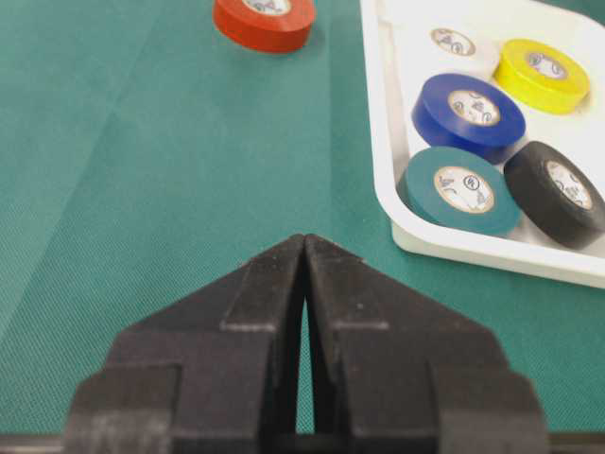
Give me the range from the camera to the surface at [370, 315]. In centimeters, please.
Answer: around 7.1 cm
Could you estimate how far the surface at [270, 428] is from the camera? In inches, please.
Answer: around 2.4 in
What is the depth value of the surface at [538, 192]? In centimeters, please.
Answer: around 32.9 cm
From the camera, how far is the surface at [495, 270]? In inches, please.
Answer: around 12.7 in
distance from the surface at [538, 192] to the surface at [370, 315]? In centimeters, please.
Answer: around 28.7 cm
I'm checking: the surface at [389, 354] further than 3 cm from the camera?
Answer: yes
